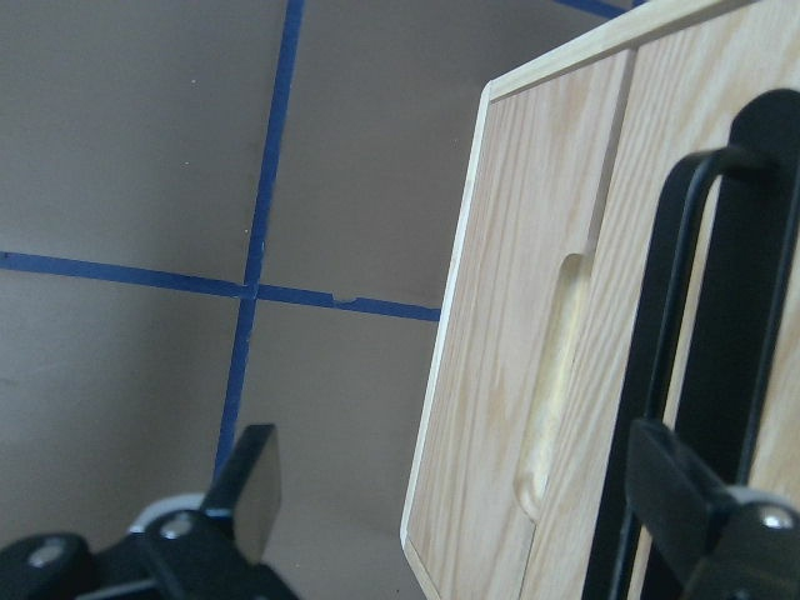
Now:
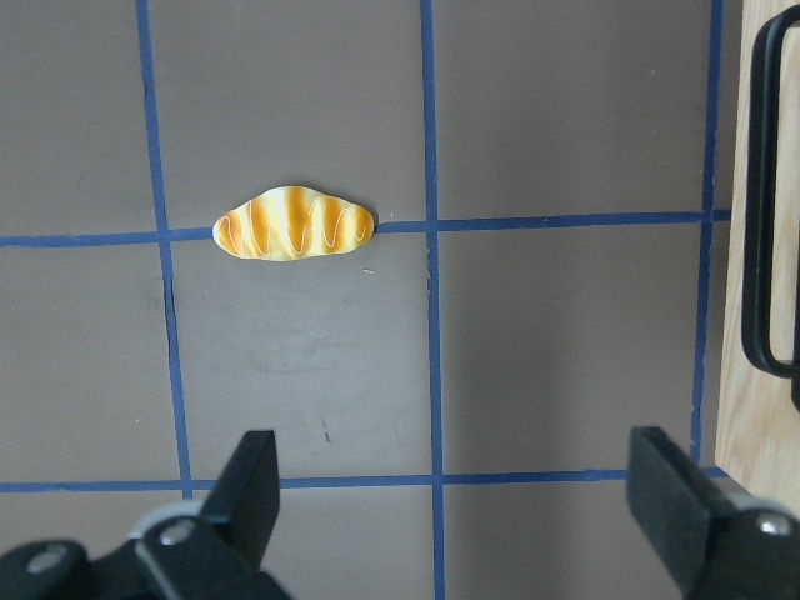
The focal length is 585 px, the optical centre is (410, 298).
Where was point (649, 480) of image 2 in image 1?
on the gripper
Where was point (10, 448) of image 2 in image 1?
out of view
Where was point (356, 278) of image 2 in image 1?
out of view
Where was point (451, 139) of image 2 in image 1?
out of view
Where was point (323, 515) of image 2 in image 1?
out of view
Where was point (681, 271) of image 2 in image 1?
[207, 360]
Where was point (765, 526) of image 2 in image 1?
on the gripper
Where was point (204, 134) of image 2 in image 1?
out of view
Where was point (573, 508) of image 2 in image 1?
out of view
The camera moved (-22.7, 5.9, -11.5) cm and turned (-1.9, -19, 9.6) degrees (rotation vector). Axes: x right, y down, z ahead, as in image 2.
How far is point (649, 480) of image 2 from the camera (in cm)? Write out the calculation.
In image 1: it moves with the camera, so can't triangulate
Depth by eye ~ 13.1 cm
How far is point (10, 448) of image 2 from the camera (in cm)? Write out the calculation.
In image 1: out of view, so can't triangulate
Depth by eye ~ 54.3 cm
